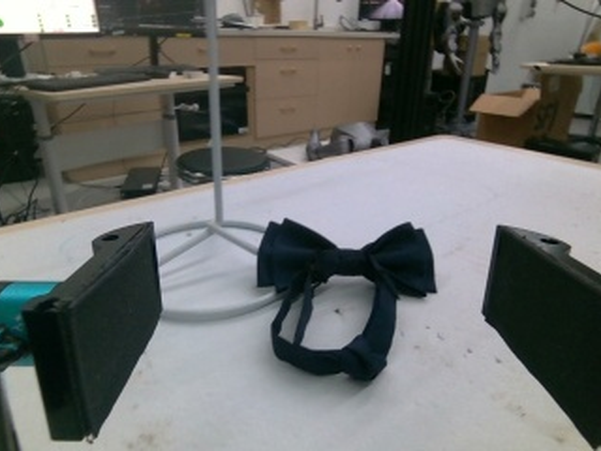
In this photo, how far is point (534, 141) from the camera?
2.085 m

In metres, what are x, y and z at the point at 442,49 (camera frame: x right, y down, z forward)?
(1.113, -1.386, 3.253)

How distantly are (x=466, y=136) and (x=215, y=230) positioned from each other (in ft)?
11.012

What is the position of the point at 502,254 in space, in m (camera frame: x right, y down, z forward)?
(0.047, 0.007, 0.097)

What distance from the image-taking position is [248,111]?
2796 millimetres

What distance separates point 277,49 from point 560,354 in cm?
293.5

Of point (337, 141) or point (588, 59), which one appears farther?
point (337, 141)

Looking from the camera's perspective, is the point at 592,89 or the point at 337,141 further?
the point at 592,89

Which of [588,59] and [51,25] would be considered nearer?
[51,25]

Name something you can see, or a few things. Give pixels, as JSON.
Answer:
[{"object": "bow tie", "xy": [344, 282]}]

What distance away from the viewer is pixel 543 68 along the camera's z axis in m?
1.902

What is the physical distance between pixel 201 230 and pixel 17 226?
0.194 m

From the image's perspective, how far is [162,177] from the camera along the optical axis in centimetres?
238.8

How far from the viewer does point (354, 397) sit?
193mm

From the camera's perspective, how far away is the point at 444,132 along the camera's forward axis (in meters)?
3.331

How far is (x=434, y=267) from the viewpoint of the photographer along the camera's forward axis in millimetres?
284

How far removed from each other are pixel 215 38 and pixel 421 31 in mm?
1929

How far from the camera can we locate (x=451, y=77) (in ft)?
11.536
